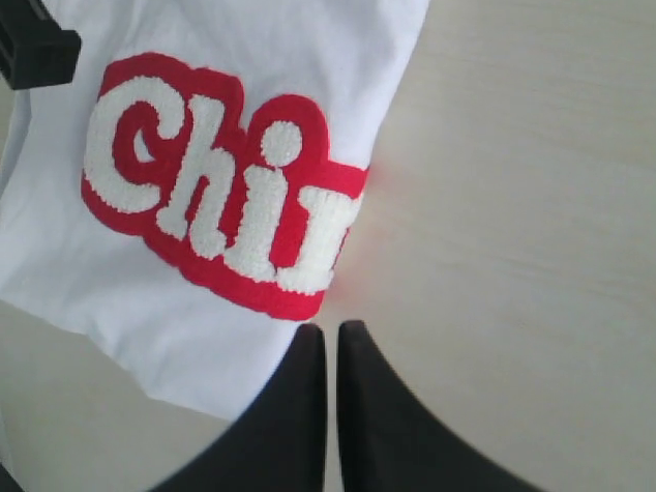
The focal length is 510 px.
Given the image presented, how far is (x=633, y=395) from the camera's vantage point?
17.1 cm

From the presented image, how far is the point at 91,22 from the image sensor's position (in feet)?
0.989

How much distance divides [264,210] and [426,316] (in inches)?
3.18

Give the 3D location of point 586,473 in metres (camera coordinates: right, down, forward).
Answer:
(0.089, 0.078, 0.181)

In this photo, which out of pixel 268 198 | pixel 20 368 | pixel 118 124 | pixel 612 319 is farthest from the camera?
pixel 20 368

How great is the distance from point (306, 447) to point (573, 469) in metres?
0.151

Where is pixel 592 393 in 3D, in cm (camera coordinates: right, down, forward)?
(9.0, 5.0, 17.8)

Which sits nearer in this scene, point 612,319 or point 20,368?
point 612,319

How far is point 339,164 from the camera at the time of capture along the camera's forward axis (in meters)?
0.205

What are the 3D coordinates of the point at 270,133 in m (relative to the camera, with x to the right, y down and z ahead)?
(-0.025, -0.049, 0.217)

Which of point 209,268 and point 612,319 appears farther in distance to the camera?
point 209,268

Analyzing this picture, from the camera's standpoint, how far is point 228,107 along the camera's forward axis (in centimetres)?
23.5

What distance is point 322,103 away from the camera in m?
0.209

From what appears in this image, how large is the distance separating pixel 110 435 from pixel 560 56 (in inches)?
13.09

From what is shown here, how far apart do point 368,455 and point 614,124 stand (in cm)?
14.9

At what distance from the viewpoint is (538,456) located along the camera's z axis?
7.44 inches

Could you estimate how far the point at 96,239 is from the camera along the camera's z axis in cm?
29.8

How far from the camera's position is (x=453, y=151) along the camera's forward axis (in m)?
0.198

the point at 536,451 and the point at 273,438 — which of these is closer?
the point at 273,438

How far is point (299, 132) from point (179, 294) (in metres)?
0.110

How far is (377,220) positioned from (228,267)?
70mm

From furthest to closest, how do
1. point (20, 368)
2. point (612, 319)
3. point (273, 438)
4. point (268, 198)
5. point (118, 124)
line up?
point (20, 368)
point (118, 124)
point (268, 198)
point (612, 319)
point (273, 438)

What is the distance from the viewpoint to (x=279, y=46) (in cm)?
22.1
